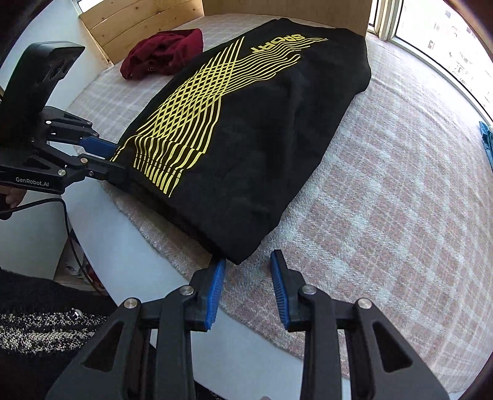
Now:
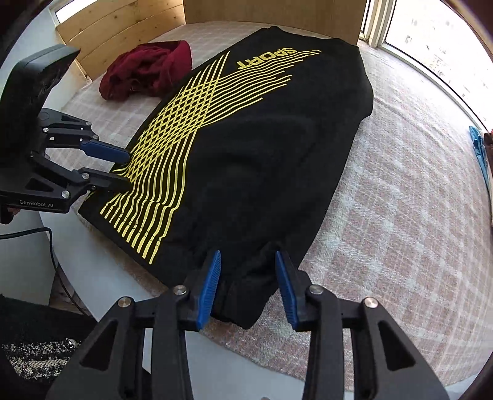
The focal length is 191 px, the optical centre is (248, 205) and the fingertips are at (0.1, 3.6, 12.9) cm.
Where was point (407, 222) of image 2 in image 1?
[398, 187]
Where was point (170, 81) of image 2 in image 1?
[183, 61]
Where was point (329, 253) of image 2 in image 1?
[308, 201]
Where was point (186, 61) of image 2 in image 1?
[198, 44]
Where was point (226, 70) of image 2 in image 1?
[241, 53]
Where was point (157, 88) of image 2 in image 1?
[171, 67]
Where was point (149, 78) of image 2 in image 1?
[165, 59]
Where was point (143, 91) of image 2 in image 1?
[160, 71]
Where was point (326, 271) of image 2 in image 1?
[303, 218]
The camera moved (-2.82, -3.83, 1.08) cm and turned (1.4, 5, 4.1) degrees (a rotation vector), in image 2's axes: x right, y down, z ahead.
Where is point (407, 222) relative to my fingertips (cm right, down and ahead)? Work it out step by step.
In image 1: (398, 187)
Lens distortion: too large to triangulate
Depth: about 13.2 cm
Right of the camera: about 14.8 cm
Down from the camera: about 1.6 cm
Offset = (right, down, depth) - fingertips = (14.8, 1.6, 13.2) - (0.1, 3.6, 12.9) = (14.7, -2.0, 0.3) cm
Between the fingers? no
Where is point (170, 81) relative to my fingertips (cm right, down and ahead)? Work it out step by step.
In image 1: (183, 61)
Lens distortion: too large to triangulate
Depth: about 19.7 cm
Right of the camera: about -10.3 cm
Down from the camera: about -16.5 cm
Offset = (right, down, depth) - fingertips = (-10.3, -16.5, 19.7) - (0.1, 3.6, 12.9) = (-10.4, -20.1, 6.8) cm
Between the fingers? no
